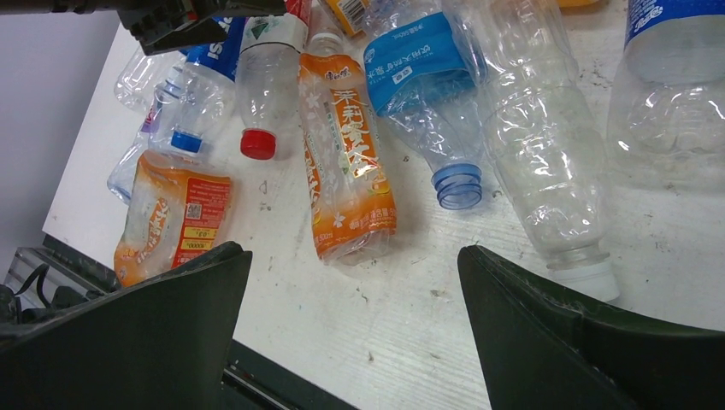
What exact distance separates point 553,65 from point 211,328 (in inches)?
8.47

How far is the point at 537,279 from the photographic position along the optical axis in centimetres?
10.1

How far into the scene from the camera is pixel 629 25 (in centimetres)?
20.3

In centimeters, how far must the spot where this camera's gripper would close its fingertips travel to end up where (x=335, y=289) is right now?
16.6

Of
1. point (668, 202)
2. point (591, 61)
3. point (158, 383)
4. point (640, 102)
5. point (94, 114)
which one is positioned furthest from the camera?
point (94, 114)

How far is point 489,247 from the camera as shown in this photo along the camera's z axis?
254 millimetres

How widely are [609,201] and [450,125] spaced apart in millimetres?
109

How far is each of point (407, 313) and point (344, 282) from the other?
6.0cm

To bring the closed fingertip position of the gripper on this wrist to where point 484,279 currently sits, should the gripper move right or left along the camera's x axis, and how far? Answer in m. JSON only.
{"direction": "right", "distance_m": 0.044}

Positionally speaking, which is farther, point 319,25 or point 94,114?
point 94,114

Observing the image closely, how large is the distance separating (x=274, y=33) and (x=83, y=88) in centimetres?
52.0

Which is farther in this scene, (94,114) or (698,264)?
(94,114)

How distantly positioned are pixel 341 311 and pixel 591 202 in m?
0.193

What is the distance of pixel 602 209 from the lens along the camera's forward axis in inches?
7.59

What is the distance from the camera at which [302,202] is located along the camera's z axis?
0.346 meters

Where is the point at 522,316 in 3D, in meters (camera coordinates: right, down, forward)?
(0.041, 0.028, 0.093)

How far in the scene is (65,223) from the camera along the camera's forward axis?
22.67 inches

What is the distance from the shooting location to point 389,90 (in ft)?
0.906

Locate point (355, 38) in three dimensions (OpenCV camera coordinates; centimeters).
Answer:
(-0.4, -16.1, 36.0)

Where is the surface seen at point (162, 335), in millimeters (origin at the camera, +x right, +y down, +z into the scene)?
(-46, 30, 85)

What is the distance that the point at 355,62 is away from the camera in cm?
32.0

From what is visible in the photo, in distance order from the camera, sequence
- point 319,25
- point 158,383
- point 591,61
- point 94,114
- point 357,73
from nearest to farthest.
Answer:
1. point 158,383
2. point 591,61
3. point 357,73
4. point 319,25
5. point 94,114

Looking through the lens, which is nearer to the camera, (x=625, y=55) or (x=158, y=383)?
(x=158, y=383)

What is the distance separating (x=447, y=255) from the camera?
267 mm

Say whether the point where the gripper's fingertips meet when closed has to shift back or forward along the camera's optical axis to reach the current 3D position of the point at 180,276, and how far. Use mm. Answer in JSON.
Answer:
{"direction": "back", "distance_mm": 49}

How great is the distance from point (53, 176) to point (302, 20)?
571mm

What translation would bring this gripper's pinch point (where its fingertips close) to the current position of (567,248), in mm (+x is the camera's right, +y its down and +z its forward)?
(116, 6, 52)
